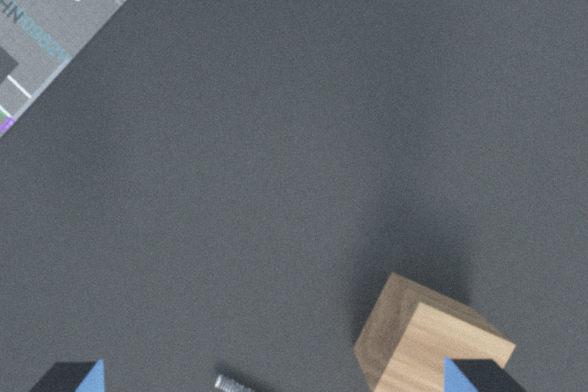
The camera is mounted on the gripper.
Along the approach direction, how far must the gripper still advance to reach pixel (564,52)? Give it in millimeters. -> 52 millimeters
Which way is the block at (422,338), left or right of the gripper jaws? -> right
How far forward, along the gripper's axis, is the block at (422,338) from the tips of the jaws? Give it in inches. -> 0.8 inches
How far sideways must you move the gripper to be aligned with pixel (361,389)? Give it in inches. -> right: 1.4 inches
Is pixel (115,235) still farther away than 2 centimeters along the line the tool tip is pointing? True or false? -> true
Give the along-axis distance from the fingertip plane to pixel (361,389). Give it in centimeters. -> 5.5 centimeters
